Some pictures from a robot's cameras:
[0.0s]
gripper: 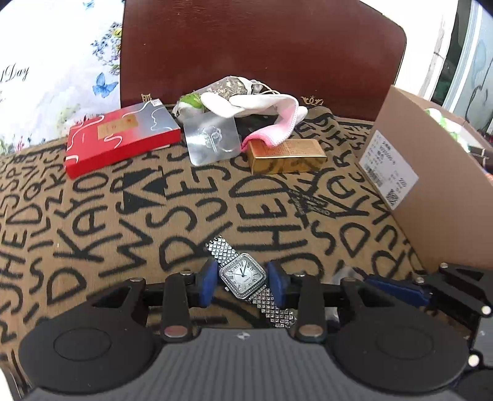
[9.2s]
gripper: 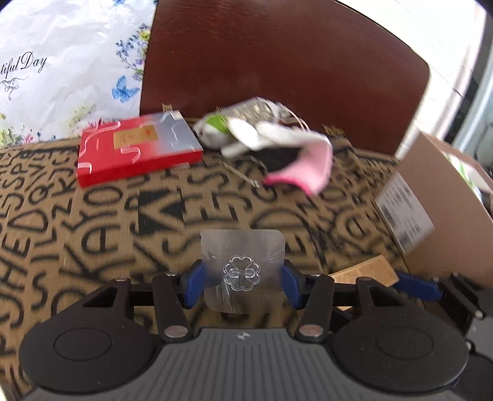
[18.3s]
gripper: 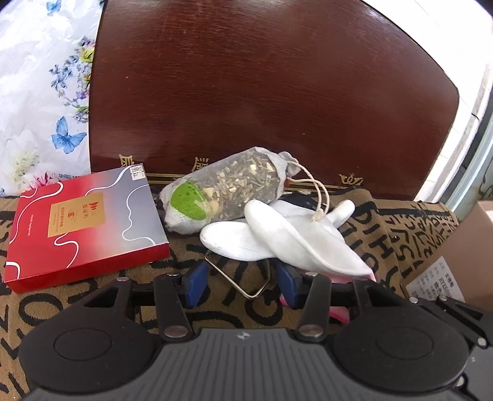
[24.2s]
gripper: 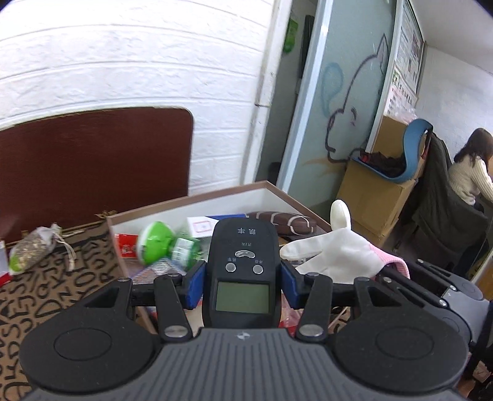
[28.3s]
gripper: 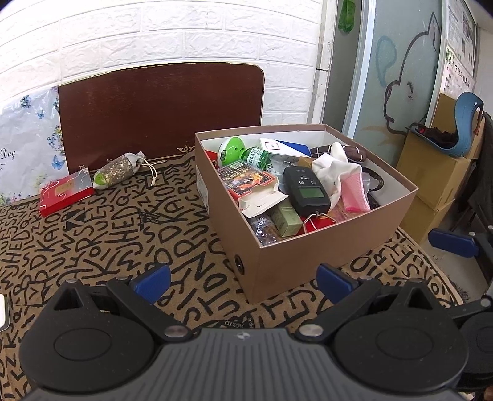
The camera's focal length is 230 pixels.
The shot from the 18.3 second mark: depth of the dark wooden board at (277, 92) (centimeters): 18.9
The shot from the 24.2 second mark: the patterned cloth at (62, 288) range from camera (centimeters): 26.8
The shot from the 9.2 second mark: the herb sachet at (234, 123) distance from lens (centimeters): 22.4
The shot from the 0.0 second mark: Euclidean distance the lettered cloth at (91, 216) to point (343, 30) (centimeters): 43.0
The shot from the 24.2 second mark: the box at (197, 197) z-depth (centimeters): 35.7
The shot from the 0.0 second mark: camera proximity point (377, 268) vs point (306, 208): point (377, 268)
